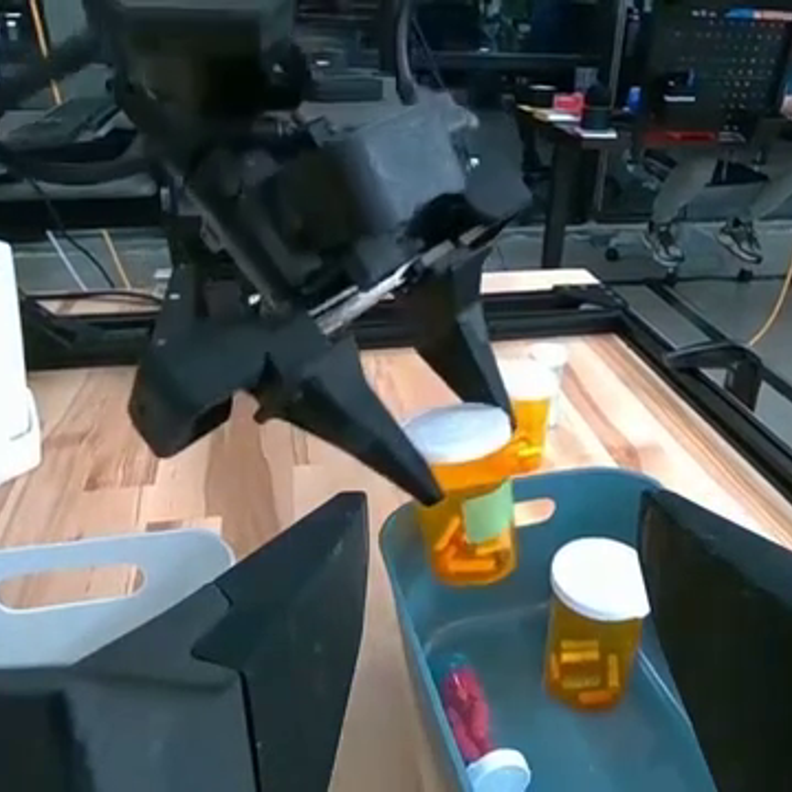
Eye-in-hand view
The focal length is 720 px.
Which sits nearest the claw tips: the teal bin at x=623, y=749 or the white cap at x=595, y=573?

white cap

